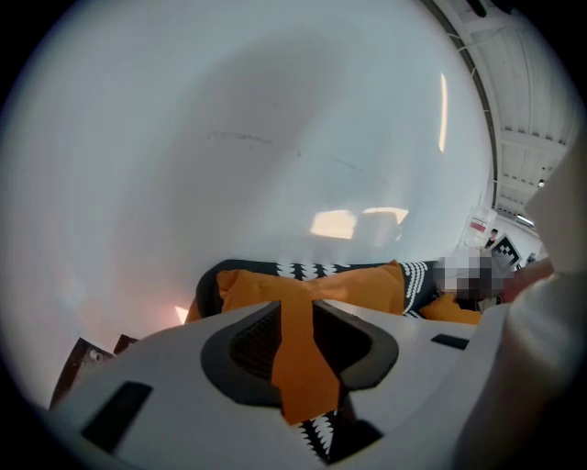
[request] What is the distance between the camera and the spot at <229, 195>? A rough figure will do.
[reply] 0.27 m
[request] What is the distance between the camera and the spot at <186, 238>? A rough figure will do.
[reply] 0.27 m
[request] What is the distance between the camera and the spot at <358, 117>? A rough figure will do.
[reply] 0.28 m
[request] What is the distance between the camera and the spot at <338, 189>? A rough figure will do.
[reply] 0.34 m
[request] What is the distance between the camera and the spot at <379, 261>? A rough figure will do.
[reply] 0.51 m
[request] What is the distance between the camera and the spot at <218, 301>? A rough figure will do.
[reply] 0.27 m
